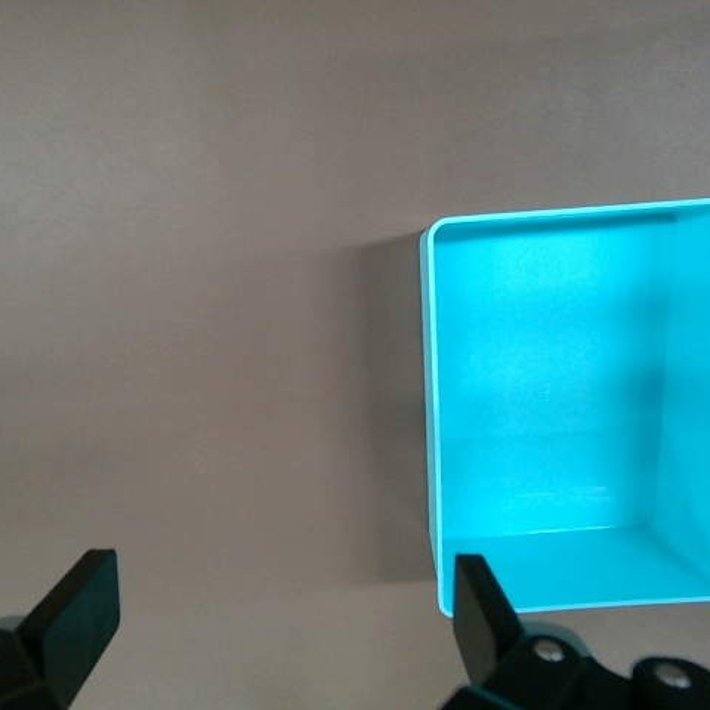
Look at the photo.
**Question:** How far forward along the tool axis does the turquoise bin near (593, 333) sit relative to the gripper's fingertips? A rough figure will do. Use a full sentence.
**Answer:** The axial distance from the jaws to the turquoise bin near (593, 333) is 36 cm.

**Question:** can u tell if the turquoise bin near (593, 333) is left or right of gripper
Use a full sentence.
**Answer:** Aligning the TCP with the turquoise bin near (593, 333) requires a shift to the right.

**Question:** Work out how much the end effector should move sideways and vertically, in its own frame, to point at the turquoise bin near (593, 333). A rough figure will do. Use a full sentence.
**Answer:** To line the gripper up with the turquoise bin near (593, 333) in its own frame, it should move 25 cm right and 4 cm up.

